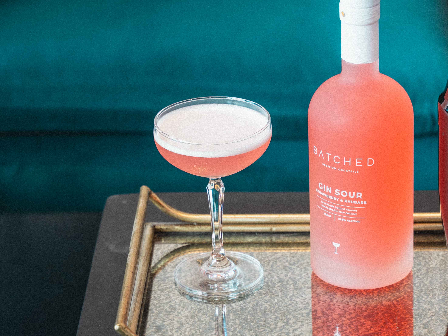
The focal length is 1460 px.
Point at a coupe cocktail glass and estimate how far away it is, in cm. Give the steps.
Location: (213, 158)
Opposite edges: (212, 96), (219, 302)
Span in the image = sqrt((219 - 212)**2 + (302 - 96)**2) = 206 px
Actual span ~ 17.3 cm
Depth = focal length * actual span / span in the image = 1460 * 17.3 / 206 = 122.6 cm
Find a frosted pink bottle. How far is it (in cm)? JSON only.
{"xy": [360, 158], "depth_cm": 116.4}
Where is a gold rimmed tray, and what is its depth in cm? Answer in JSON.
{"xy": [331, 315], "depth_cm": 120.3}
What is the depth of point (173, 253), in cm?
130.7
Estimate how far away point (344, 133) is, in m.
1.162
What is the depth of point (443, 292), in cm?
123.4
